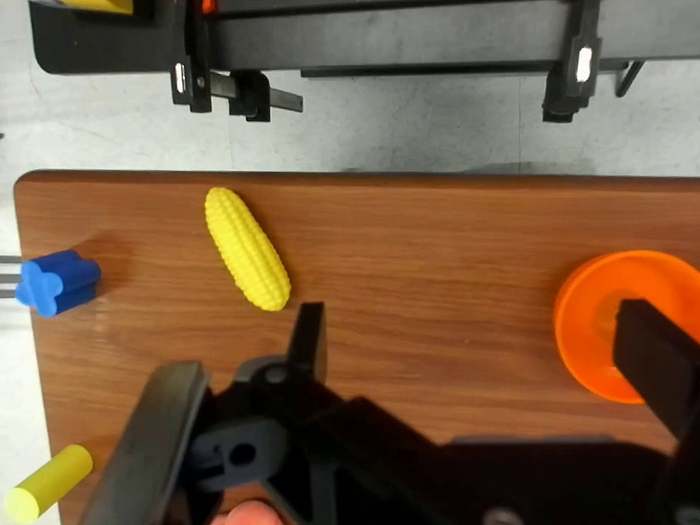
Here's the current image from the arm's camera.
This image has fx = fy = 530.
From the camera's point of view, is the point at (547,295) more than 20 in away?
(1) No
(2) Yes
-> 1
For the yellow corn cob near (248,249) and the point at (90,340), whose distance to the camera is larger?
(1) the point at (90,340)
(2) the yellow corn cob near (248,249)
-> 1
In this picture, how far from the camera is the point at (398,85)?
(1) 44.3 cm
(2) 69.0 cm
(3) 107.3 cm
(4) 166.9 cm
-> 3
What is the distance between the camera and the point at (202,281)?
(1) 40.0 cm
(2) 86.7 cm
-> 1
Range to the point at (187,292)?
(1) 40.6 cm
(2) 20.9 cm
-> 1
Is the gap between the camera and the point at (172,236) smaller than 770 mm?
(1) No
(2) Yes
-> 2
